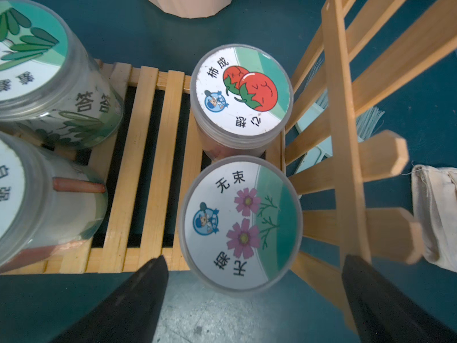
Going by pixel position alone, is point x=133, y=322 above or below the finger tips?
below
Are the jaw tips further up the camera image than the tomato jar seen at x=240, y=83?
no
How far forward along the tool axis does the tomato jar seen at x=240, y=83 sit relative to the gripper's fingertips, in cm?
10.4 cm
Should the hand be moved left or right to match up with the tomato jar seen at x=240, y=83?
left
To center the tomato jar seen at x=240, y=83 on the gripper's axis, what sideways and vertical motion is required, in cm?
left 1.2 cm, up 7.0 cm
